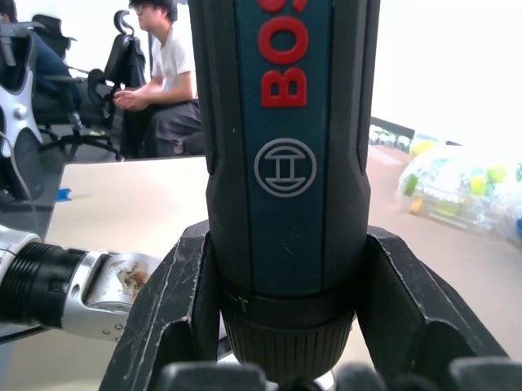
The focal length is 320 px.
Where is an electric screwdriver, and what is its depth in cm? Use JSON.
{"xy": [285, 65], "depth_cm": 5.7}
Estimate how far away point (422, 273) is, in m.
0.065
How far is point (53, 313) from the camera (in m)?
0.204
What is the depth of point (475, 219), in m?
0.500
